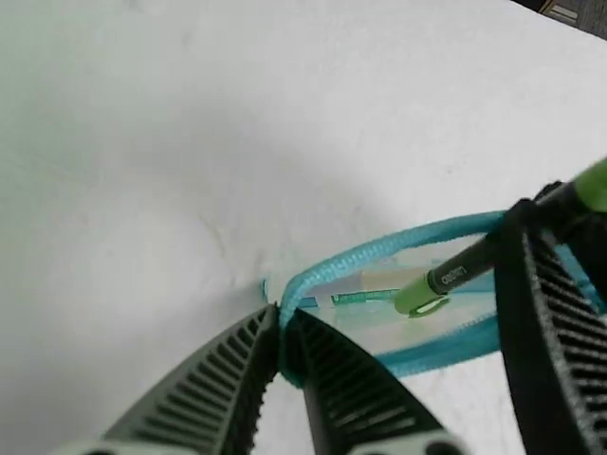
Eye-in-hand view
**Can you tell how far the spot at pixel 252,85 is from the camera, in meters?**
0.329 m

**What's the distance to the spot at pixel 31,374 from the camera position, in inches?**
11.6 in

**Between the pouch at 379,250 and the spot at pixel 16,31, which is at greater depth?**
The spot at pixel 16,31

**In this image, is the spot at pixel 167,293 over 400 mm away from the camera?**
No

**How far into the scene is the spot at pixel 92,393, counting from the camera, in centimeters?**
29.2 cm

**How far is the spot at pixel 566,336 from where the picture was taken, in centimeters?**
9.4 cm

